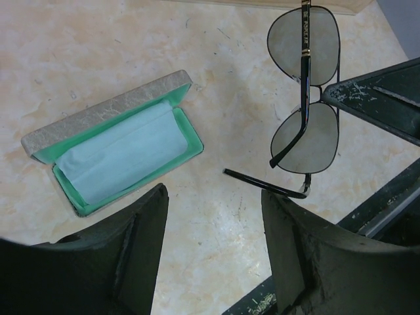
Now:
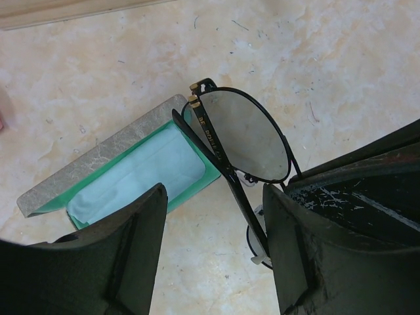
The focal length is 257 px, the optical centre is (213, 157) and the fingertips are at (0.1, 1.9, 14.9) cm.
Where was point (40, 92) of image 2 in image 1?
[31, 52]
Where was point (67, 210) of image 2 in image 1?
[57, 164]
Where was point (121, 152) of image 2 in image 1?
[130, 109]
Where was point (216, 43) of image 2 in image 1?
[203, 43]
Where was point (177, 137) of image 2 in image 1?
[167, 113]
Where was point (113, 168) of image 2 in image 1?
[107, 131]
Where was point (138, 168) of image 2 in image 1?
[127, 136]
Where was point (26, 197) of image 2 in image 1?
[34, 135]
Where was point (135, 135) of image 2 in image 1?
[145, 96]
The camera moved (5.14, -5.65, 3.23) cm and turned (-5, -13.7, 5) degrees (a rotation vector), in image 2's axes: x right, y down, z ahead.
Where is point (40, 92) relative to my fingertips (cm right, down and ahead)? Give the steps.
Match in image 1: (31, 52)
Lens distortion: small
Corrected for the turn = (31, 52) rotated by (5, 13.7, -5) degrees = (99, 53)
Shift in x = 99 - 40 = 59 px
Pixels from centre = 99 - 213 = -114 px
Depth = (focal length * move right - pixels from centre * move ahead) / shift = (257 * 5.14 - (-114) * 3.23) / 59 = (1320.98 - (-368.22)) / 59 = 1689.2 / 59 = 28.6 cm
Right of the camera: about -19.5 cm
Down from the camera: about -7.4 cm
Offset = (right, down, depth) - fingertips = (-19.5, -7.4, 28.6) - (0.1, 1.9, 14.9) = (-19.6, -9.3, 13.7) cm
Would closing now pinch that exact spot? no
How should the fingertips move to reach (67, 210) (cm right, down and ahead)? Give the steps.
Match in image 1: (57, 164)
Lens distortion: small
Corrected for the turn = (57, 164) rotated by (5, 13.7, -5) degrees = (132, 152)
Shift in x = 132 - 67 = 65 px
Pixels from centre = 132 - 213 = -81 px
Depth = (focal length * move right - pixels from centre * move ahead) / shift = (257 * 5.14 - (-81) * 3.23) / 65 = (1320.98 - (-261.63)) / 65 = 1582.61 / 65 = 24.3 cm
Right of the camera = (x - centre x) * depth / focal length = (67 - 213) * 24.3 / 257 = -13.8 cm
Down from the camera = (y - centre y) * depth / focal length = (210 - 157) * 24.3 / 257 = 5.0 cm
Offset = (right, down, depth) - fingertips = (-13.8, 5.0, 24.3) - (0.1, 1.9, 14.9) = (-13.9, 3.1, 9.4) cm
Would closing now pinch that exact spot? no
